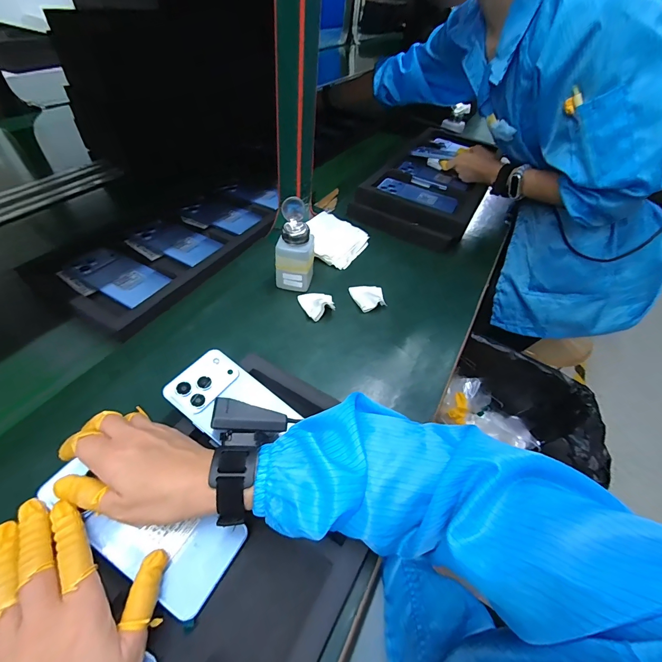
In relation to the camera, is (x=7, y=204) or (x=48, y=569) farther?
(x=7, y=204)

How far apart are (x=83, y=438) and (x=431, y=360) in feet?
1.327

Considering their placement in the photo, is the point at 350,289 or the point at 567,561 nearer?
the point at 567,561

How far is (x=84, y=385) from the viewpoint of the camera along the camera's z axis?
0.400m

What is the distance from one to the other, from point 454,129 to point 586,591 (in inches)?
41.00

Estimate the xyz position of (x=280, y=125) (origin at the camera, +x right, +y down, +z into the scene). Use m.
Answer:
(-0.077, -0.312, 0.510)

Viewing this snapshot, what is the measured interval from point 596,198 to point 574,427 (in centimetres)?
38.6

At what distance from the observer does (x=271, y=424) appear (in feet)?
1.037

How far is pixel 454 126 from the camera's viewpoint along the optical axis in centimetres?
92.5

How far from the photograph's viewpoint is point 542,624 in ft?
0.636

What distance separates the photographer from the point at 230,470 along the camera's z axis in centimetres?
27.0

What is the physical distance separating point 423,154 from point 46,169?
41.39 inches

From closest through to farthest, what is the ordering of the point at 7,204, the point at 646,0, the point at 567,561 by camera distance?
the point at 567,561
the point at 646,0
the point at 7,204

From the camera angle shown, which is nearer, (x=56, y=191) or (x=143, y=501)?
(x=143, y=501)

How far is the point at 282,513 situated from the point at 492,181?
70.3cm

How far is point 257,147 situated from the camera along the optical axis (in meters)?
0.774

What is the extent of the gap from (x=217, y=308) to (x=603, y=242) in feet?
2.247

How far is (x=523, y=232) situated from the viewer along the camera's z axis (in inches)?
28.82

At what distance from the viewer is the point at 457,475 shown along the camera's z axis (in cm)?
26.3

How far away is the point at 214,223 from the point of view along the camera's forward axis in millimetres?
621

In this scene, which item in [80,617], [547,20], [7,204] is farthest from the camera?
[7,204]

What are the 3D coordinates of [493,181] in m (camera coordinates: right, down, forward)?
(0.325, -0.299, 0.671)

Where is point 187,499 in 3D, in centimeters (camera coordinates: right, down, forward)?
(-11.2, 13.1, 26.2)
